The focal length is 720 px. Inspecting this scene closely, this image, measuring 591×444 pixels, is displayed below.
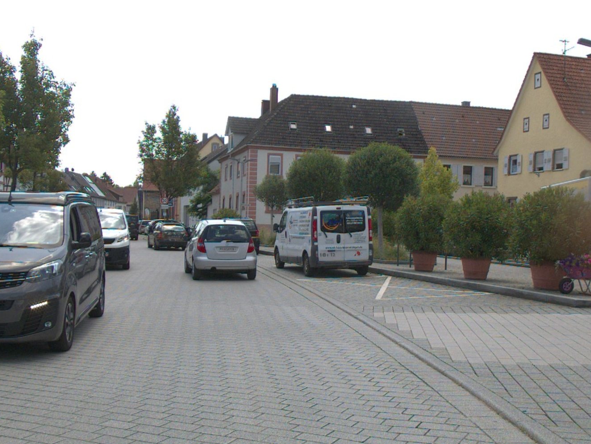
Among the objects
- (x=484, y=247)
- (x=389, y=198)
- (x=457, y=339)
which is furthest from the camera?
(x=389, y=198)

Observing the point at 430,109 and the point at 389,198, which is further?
the point at 430,109

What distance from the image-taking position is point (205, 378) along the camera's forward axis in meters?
7.58

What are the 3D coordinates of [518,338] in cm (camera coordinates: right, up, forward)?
(311, -154, 1002)

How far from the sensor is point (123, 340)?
10139 mm

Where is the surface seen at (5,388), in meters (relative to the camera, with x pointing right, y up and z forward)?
(-2.83, -1.55, 7.06)

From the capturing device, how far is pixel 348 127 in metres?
60.0

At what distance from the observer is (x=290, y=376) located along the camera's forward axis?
7.66 meters

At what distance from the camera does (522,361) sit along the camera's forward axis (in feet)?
27.4

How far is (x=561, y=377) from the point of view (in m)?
7.52

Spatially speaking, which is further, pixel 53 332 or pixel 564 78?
pixel 564 78

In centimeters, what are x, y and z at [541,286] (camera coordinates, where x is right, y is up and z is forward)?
(526, -131, 1538)

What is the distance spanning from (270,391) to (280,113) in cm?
5376

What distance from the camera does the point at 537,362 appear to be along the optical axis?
8.32 m

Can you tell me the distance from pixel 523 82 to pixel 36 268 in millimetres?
45981

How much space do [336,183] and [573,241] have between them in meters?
19.2

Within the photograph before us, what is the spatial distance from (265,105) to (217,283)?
50.6m

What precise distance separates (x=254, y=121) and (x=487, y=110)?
830 inches

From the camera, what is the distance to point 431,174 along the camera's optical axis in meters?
46.0

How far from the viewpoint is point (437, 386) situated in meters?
7.22

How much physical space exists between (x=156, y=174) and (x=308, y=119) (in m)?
13.1

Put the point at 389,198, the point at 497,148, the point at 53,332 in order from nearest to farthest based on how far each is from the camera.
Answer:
1. the point at 53,332
2. the point at 389,198
3. the point at 497,148

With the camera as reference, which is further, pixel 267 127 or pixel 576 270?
pixel 267 127
